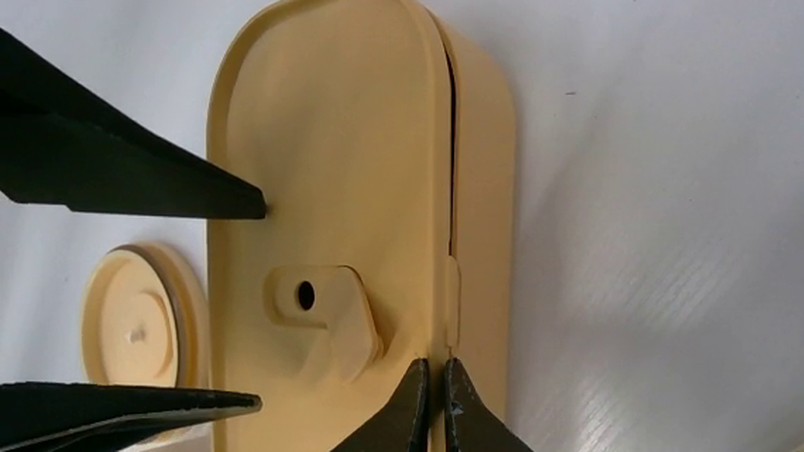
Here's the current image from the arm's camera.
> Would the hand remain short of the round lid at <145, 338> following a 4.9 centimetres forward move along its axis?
Yep.
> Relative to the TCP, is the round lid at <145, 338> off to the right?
Nope.
